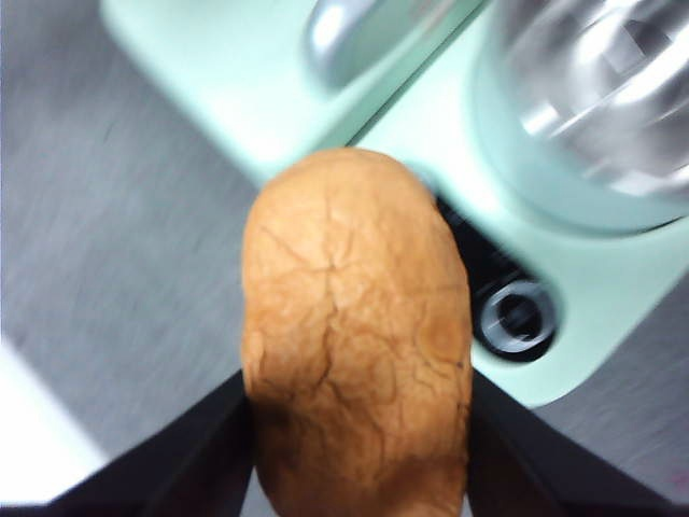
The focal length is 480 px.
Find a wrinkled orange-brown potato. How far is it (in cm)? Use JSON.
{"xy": [357, 338], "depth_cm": 9.1}
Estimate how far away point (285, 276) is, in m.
0.096
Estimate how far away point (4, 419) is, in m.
0.345
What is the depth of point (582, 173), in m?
0.191
